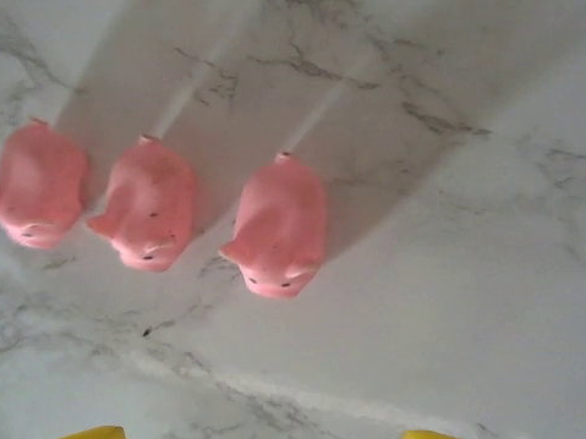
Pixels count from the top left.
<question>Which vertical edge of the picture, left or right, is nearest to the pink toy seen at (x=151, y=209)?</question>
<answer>Left</answer>
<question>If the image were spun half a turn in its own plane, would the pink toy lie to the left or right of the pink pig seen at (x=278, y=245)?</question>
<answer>Right</answer>
